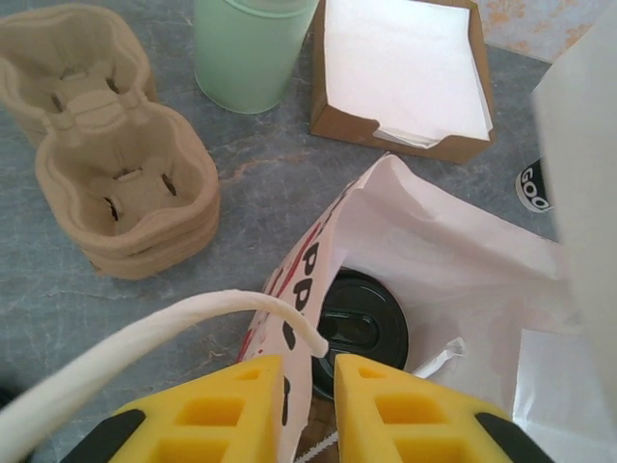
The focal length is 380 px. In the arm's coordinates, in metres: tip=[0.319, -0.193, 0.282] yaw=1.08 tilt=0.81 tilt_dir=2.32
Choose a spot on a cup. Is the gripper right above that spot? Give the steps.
Cup: pixel (249, 40)
Going straight down, the gripper lands at: (214, 357)
Offset right in the picture ~ 0.002 m
Offset up in the picture ~ 0.254 m
Picture right, in the arm's axes = (cos(yaw), sin(yaw)) = (cos(1.08), sin(1.08)) = (0.471, 0.882)
Picture up, in the arm's axes = (-sin(yaw), cos(yaw)) = (-0.882, 0.471)
Move = offset right * picture right + offset up * picture up = 0.002 * (0.471, 0.882) + 0.254 * (-0.882, 0.471) = (-0.223, 0.121) m
Target = tip + move = (0.319, -0.193) + (-0.223, 0.121) = (0.096, -0.072) m
Length of the move = sqrt((-0.223)**2 + 0.121**2) = 0.254 m
Lined up (within 0.02 m)? 0.254 >= 0.02, so no
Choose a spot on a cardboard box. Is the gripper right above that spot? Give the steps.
Cardboard box: pixel (331, 122)
Going straight down, the gripper lands at: (214, 357)
Offset right in the picture ~ 0.104 m
Offset up in the picture ~ 0.237 m
Picture right, in the arm's axes = (cos(yaw), sin(yaw)) = (cos(1.08), sin(1.08)) = (0.471, 0.882)
Picture up, in the arm's axes = (-sin(yaw), cos(yaw)) = (-0.882, 0.471)
Move = offset right * picture right + offset up * picture up = 0.104 * (0.471, 0.882) + 0.237 * (-0.882, 0.471) = (-0.160, 0.203) m
Target = tip + move = (0.319, -0.193) + (-0.160, 0.203) = (0.159, 0.010) m
Length of the move = sqrt((-0.160)**2 + 0.203**2) = 0.258 m
Lined up (within 0.02 m)? 0.258 >= 0.02, so no
